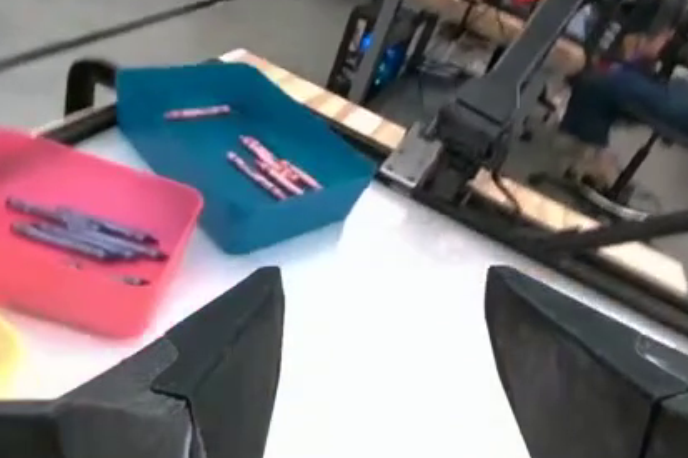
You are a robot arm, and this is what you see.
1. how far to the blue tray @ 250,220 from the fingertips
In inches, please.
15.7 in
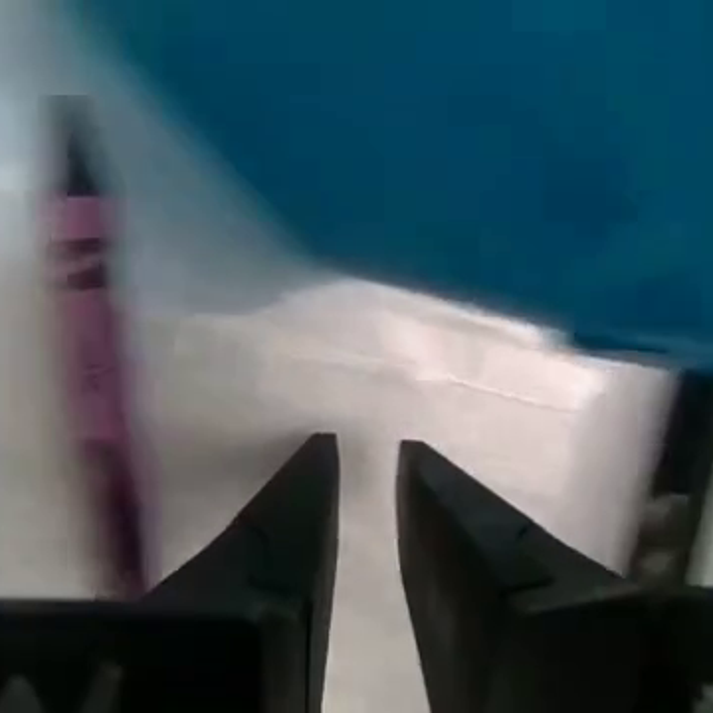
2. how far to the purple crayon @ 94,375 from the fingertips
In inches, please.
1.8 in
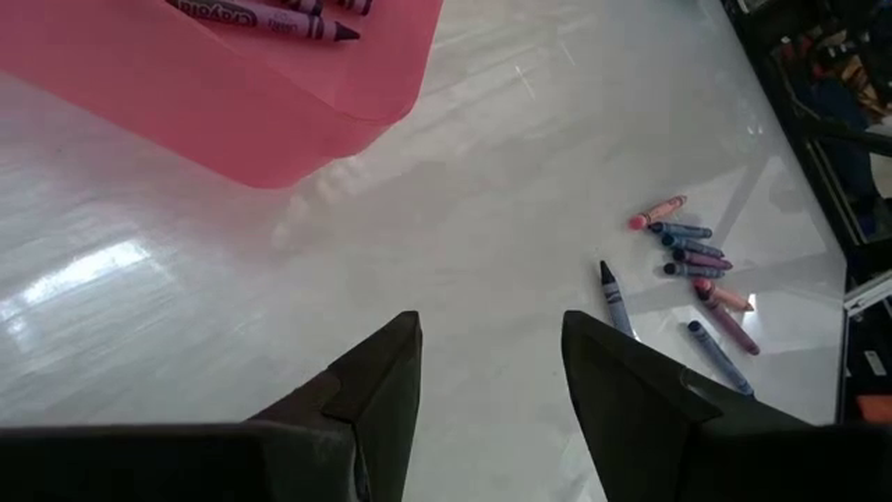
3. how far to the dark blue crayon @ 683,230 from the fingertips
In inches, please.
11.3 in
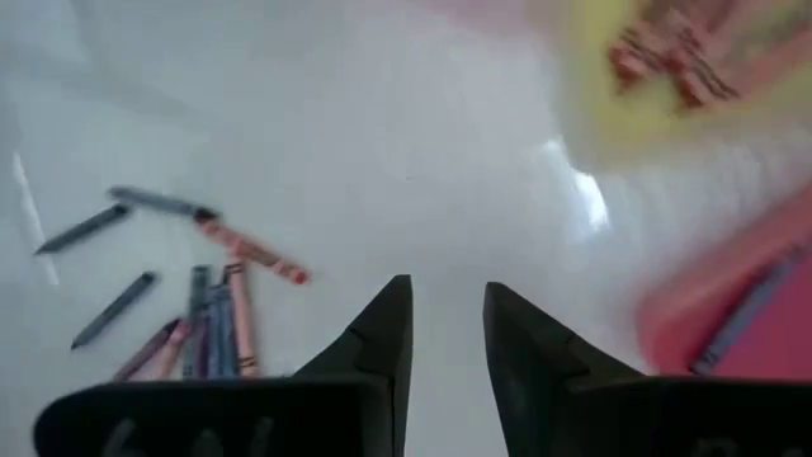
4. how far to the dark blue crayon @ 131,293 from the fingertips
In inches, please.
11.3 in
